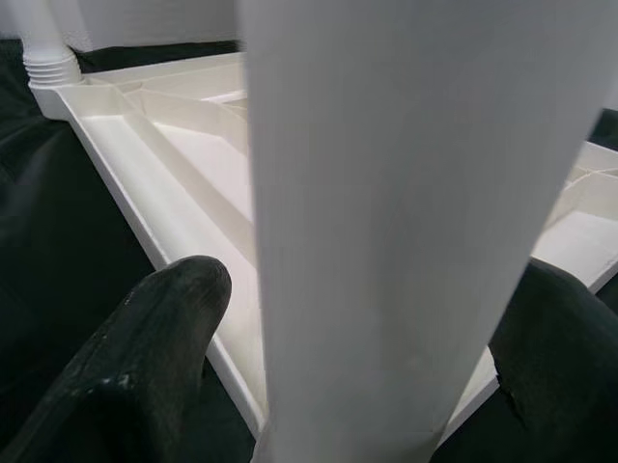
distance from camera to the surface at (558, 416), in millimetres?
Measured from the camera, the surface at (558, 416) is 64 millimetres away.
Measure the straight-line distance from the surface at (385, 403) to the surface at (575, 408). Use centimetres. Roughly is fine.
The direct distance between the surface at (385, 403) and the surface at (575, 408) works out to 3 centimetres.
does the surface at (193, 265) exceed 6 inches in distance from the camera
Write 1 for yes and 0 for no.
0
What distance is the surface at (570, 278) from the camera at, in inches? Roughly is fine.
The estimated depth of the surface at (570, 278) from the camera is 3 inches.
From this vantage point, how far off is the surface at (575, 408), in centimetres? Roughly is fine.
Relative to the camera, the surface at (575, 408) sits at a depth of 6 centimetres.
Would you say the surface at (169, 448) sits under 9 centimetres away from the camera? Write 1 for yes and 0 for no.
1
